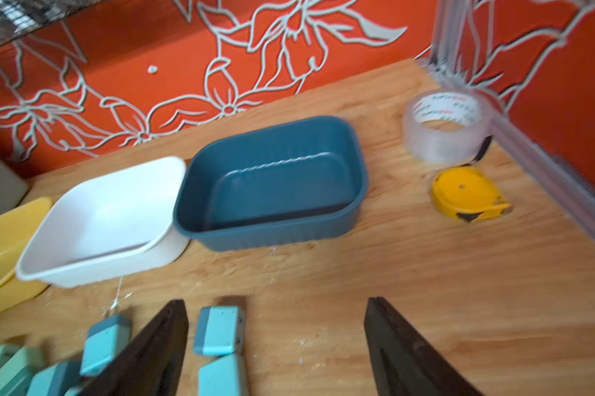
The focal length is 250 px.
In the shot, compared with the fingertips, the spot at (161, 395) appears lower.
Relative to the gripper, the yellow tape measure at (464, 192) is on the right.
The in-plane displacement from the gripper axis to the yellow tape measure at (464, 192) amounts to 21 centimetres right and 5 centimetres down.
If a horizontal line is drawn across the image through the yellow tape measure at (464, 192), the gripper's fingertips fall below it.
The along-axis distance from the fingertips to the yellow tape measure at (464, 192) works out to 17 centimetres.
